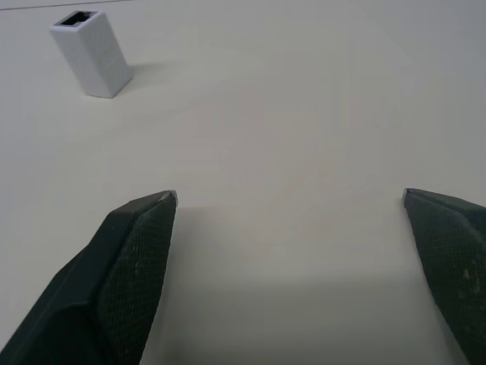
> I'd like to know the width of the coupler at 90,54. Give it in m.
About 0.023m
> Camera-to-coupler at 90,54 range (m)?
About 0.137m
